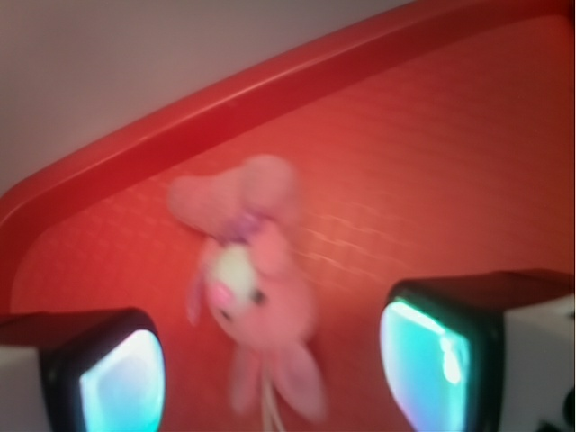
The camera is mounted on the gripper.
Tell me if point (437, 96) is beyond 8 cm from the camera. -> yes
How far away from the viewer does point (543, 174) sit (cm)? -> 12.0 cm
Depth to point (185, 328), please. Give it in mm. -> 121 mm
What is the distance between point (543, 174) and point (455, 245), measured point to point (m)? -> 0.054 m
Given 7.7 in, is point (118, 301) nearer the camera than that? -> yes
